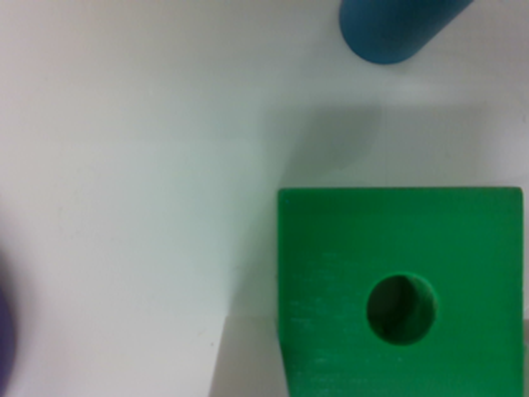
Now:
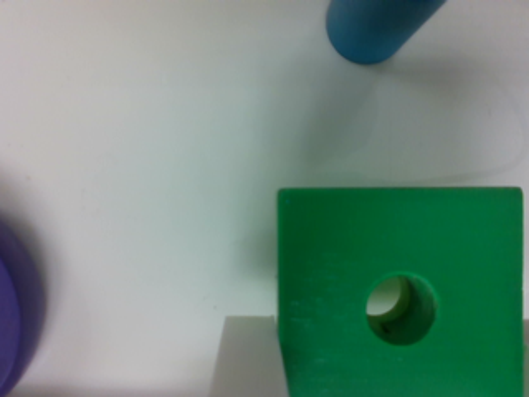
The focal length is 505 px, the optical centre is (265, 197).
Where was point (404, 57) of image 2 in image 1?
[424, 57]
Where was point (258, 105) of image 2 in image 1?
[261, 111]
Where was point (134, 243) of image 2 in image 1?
[119, 268]
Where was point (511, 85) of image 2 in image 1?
out of view
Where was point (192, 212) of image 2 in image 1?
[185, 232]
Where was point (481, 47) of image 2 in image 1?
[510, 47]
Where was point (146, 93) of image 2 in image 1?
[133, 97]
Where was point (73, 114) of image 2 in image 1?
[50, 121]
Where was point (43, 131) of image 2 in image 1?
[16, 140]
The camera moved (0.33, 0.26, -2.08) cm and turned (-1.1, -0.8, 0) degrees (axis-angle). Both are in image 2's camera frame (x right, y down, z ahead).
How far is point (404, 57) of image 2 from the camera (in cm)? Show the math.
Same point in image 1: (424, 57)
Lens distortion: small
With the camera's turn undone = (424, 57) rotated by (1.1, 0.8, 0) degrees = (433, 46)
Disparity in x = 433 − 404 = 29 px
Pixels from centre = 433 − 265 = 168 px
Depth = (focal length × move right − pixels from centre × move ahead) ÷ disparity = (505 × 0.33 − 168 × (-2.08)) ÷ 29 = (166.65 − (-349.44)) ÷ 29 = 516.09 ÷ 29 = 17.8 cm
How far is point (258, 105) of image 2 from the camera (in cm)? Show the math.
Same point in image 1: (261, 111)
Lens distortion: small
With the camera's turn undone = (261, 111) rotated by (1.1, 0.8, 0) degrees = (268, 101)
Disparity in x = 268 − 258 = 10 px
Pixels from centre = 268 − 265 = 3 px
Depth = (focal length × move right − pixels from centre × move ahead) ÷ disparity = (505 × 0.33 − 3 × (-2.08)) ÷ 10 = (166.65 − (-6.24)) ÷ 10 = 172.89 ÷ 10 = 17.3 cm
